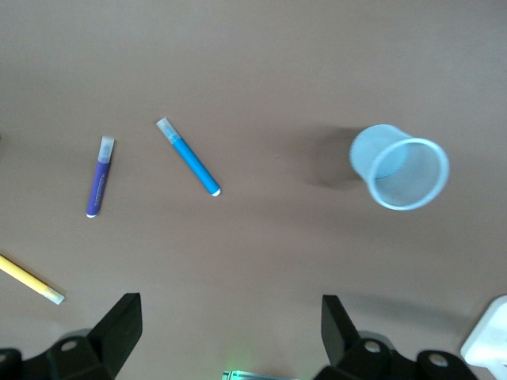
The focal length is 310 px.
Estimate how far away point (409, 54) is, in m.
0.391
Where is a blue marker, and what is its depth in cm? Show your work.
Pixel: (164, 126)
Opposite edges: (160, 120), (218, 194)
Size in the image = sqrt((218 - 160)^2 + (194 - 120)^2) = 94 px
Physical size ≈ 13.1 cm
Distance = focal length * physical size / size in the image = 310 * 13.1 / 94 = 43.2 cm
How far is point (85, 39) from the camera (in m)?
0.382
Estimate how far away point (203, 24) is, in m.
0.376
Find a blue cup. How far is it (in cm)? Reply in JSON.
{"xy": [402, 166], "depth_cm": 44.0}
